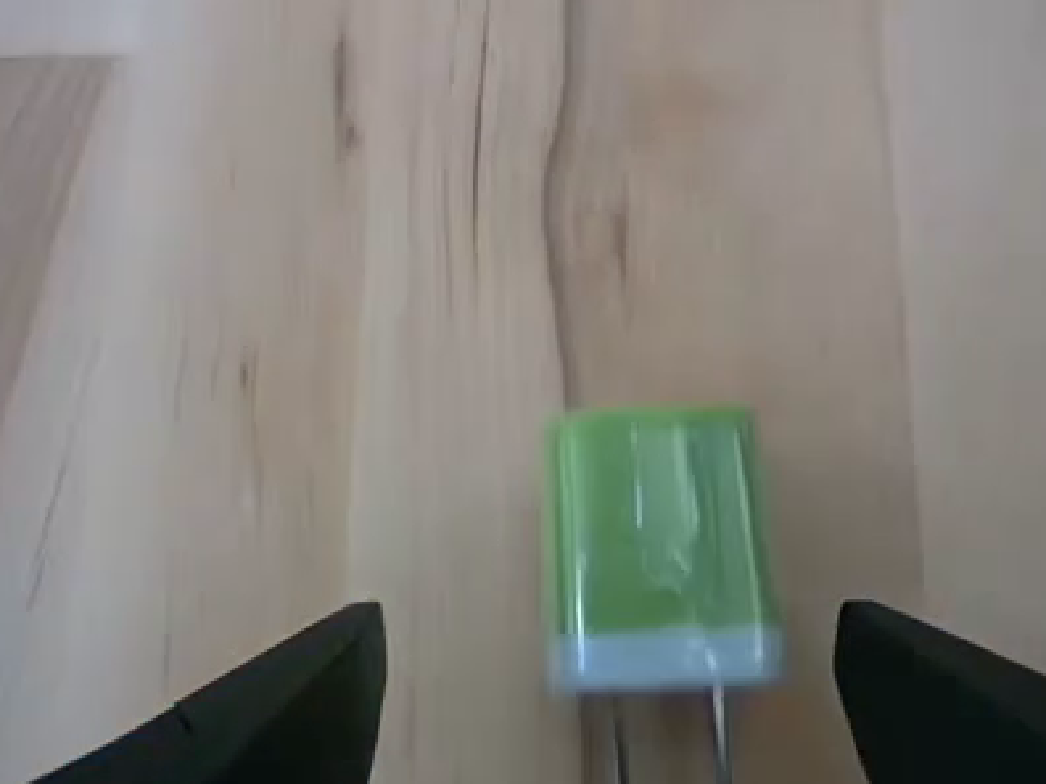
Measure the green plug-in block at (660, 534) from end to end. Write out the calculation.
Physical size ≈ 3.3 cm
Edges: (657, 411), (666, 690)
Size in the image = √((666 - 657)² + (690 - 411)²) = 279 px
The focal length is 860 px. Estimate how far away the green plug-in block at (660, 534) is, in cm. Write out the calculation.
Distance = focal length · physical size / size in the image = 860 · 3.3 / 279 = 10.2 cm
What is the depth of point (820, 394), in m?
0.133
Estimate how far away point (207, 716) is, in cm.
7.2
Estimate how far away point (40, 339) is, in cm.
14.4
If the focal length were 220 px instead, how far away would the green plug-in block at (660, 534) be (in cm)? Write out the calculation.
Distance = focal length · physical size / size in the image = 220 · 3.3 / 279 = 2.6 cm
